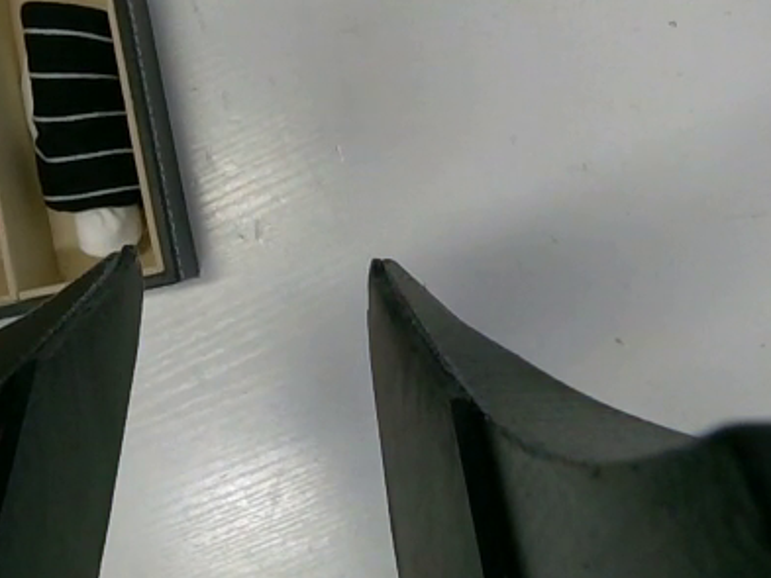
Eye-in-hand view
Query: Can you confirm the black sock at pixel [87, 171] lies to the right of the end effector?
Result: no
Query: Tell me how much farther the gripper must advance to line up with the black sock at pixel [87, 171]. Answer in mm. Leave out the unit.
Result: 117
